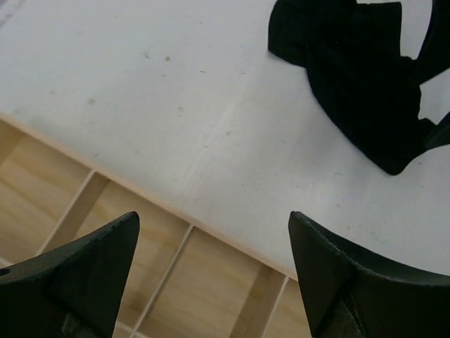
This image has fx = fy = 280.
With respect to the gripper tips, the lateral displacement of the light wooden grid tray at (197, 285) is 2.6 cm left.
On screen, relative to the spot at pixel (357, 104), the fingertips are lower.
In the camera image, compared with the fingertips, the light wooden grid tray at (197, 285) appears lower.
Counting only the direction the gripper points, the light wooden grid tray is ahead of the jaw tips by 2.5 cm.
